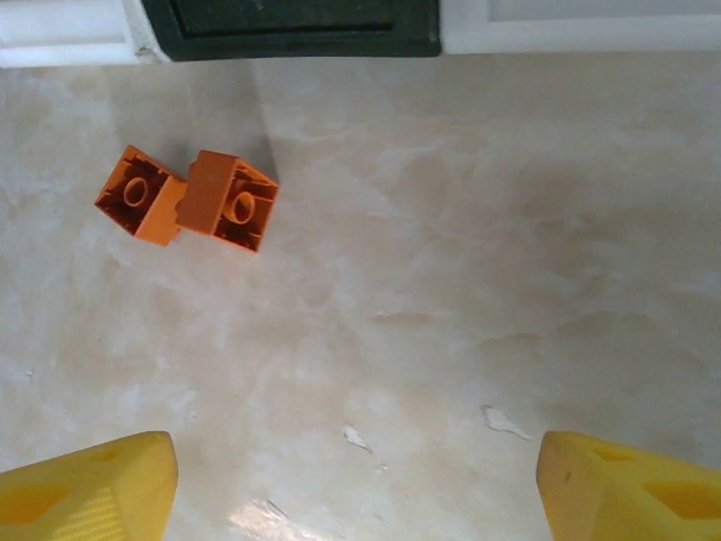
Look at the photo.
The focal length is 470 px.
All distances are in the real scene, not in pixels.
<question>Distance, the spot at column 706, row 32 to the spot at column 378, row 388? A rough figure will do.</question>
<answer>14 centimeters</answer>
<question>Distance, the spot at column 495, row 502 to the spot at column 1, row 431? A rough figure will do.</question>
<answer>24 centimeters</answer>
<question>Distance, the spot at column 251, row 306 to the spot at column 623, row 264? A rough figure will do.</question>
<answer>14 centimeters</answer>
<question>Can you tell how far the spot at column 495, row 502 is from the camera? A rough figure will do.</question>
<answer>15 centimeters</answer>
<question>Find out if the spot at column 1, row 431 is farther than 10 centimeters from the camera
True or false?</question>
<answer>True</answer>
